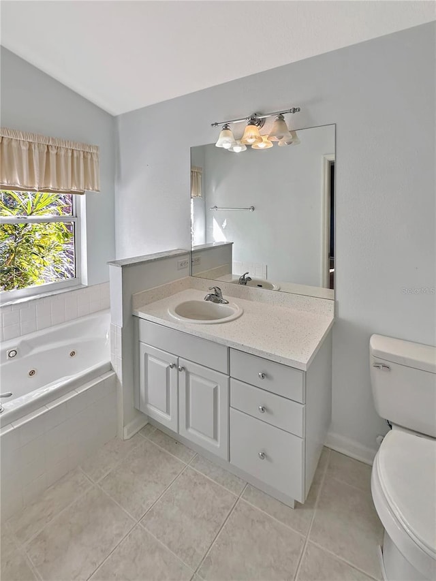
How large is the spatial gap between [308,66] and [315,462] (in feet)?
7.06

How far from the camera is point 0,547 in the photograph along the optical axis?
136 centimetres

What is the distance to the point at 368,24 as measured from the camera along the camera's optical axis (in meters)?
1.47

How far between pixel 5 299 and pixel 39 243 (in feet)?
1.68

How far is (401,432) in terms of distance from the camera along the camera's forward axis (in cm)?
137

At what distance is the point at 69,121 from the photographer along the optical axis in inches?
97.7

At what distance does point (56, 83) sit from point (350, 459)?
3309mm

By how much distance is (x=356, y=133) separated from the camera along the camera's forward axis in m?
1.63

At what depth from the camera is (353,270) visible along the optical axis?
1.73 metres

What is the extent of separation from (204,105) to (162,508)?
8.07ft

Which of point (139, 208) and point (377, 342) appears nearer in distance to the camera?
point (377, 342)

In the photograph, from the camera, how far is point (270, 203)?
1.98 metres

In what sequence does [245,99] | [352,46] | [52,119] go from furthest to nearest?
[52,119] → [245,99] → [352,46]

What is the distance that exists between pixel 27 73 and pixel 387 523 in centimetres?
323

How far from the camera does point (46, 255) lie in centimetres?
261

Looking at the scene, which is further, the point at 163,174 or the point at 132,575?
the point at 163,174

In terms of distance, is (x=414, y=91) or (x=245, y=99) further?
(x=245, y=99)

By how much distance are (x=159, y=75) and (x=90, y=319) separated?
1.94m

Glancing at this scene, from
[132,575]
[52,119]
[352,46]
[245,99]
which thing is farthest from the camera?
[52,119]

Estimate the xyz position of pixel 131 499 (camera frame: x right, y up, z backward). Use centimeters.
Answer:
(-45, -107, -160)

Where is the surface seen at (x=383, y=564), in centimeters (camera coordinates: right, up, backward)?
(68, -112, -127)

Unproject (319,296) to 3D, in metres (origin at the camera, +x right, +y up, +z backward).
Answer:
(0.61, -0.04, -1.87)

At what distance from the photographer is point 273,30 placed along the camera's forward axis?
5.19 feet
